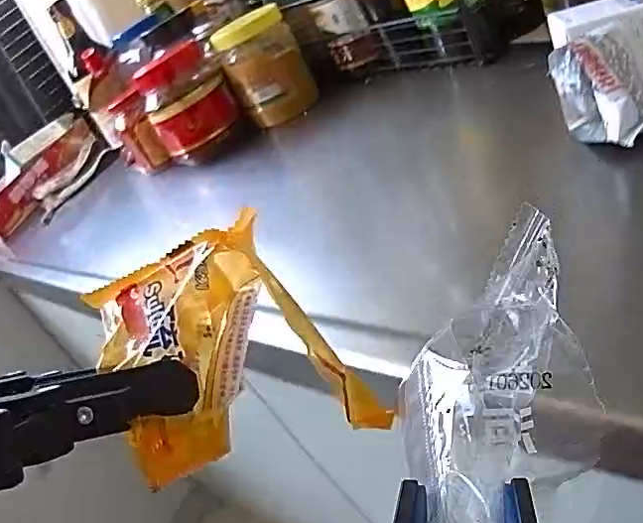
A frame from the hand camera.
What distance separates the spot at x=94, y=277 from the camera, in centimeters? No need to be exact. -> Around 52 cm.
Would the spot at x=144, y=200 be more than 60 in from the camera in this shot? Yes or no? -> No
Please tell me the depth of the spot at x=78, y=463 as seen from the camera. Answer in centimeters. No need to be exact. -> The depth is 113 cm.
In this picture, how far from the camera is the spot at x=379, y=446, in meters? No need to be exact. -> Estimated at 0.41 m.
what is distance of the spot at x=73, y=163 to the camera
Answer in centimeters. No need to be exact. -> About 91 cm from the camera.
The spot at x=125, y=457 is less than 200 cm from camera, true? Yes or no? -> Yes
